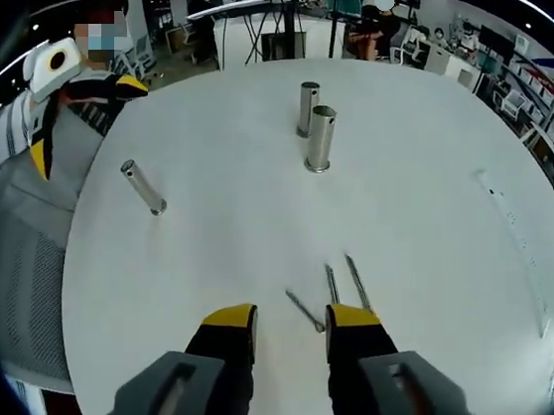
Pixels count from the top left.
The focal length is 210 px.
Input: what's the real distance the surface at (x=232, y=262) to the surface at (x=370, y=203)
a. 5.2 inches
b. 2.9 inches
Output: a. 5.2 inches
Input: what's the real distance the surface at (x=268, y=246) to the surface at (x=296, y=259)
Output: 0.9 inches.
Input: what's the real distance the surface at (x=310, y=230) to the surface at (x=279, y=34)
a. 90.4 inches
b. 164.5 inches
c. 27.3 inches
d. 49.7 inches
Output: a. 90.4 inches
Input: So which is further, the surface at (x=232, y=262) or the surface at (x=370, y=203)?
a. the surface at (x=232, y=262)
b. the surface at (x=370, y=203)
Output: b. the surface at (x=370, y=203)
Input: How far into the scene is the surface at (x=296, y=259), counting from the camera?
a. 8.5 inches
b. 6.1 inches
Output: b. 6.1 inches
